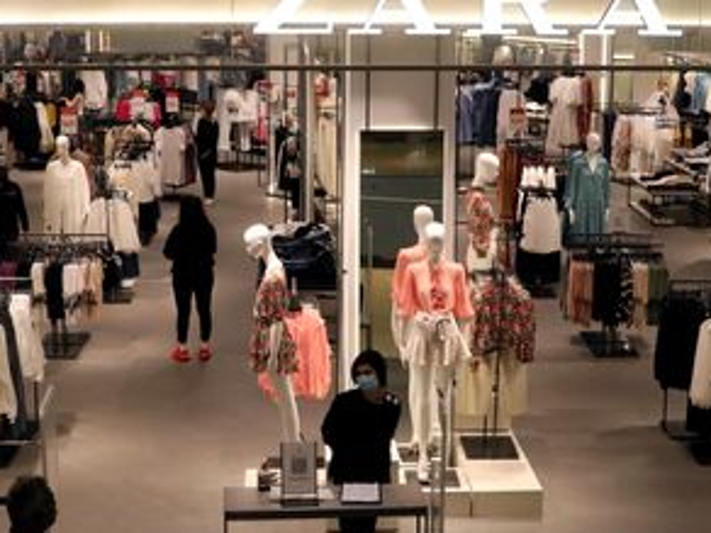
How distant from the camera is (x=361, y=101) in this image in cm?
1109

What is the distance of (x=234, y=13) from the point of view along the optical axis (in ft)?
27.1

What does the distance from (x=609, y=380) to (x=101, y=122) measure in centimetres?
989

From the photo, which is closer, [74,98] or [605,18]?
[605,18]

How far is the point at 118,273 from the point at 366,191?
520 centimetres

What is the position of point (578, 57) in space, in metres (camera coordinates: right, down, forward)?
(1.09, -1.02, 8.70)

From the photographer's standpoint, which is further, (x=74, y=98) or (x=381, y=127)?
(x=74, y=98)

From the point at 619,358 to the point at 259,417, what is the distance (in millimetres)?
3405

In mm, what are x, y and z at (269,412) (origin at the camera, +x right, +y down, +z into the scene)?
(-603, 1022, 12342)

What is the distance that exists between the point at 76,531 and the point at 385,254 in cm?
293

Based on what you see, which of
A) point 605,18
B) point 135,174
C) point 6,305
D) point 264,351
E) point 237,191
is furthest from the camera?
point 237,191

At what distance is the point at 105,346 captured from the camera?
14247 mm

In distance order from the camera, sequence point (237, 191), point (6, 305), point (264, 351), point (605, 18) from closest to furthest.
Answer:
point (605, 18)
point (264, 351)
point (6, 305)
point (237, 191)

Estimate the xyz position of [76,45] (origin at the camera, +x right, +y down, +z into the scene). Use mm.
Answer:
(-1287, -1021, 8282)

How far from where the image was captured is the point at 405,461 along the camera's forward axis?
35.2 feet

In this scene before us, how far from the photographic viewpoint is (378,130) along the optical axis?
11.2m

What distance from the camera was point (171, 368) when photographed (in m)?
13.5

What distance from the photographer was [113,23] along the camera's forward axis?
27.5ft

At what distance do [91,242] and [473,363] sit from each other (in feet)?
16.1

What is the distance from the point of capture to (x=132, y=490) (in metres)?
10.5

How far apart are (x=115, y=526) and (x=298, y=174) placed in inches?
337

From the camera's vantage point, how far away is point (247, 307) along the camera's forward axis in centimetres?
1562

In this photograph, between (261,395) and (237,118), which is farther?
(237,118)
